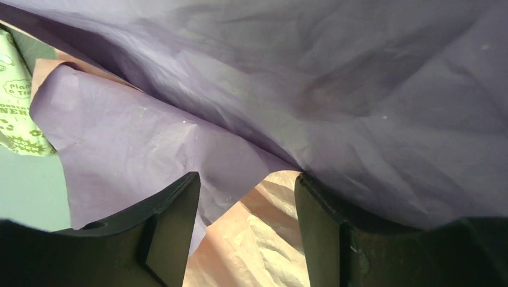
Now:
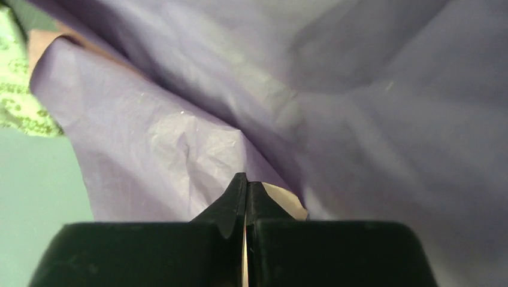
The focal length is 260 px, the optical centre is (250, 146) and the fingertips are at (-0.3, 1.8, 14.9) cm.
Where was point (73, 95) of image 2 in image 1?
[72, 118]
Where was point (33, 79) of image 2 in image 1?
[33, 105]
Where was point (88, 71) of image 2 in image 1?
[91, 93]
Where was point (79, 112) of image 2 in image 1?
[77, 135]
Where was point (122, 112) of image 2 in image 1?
[122, 128]
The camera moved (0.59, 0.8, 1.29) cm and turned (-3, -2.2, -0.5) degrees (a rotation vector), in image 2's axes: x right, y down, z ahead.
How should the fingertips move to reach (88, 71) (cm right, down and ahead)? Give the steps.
In image 1: (91, 93)
Lens distortion: small
Corrected for the turn = (91, 93) rotated by (3, 2.2, 0.5) degrees = (103, 79)
Disparity in x = 103 - 88 = 15 px
Pixels from centre = 103 - 250 = -147 px
Depth = (focal length * move right - pixels from centre * move ahead) / disparity = (260 * 0.59 - (-147) * 1.29) / 15 = (153.4 - (-189.63)) / 15 = 343.03 / 15 = 22.9 cm
Right of the camera ≈ -14.4 cm
Down from the camera ≈ -6.7 cm
From the fingertips = (right, down, depth) - fingertips = (-14.4, -6.7, 22.9) - (-0.3, 1.8, 14.9) = (-14.1, -8.5, 8.0) cm
Is that point where the fingertips would close? no
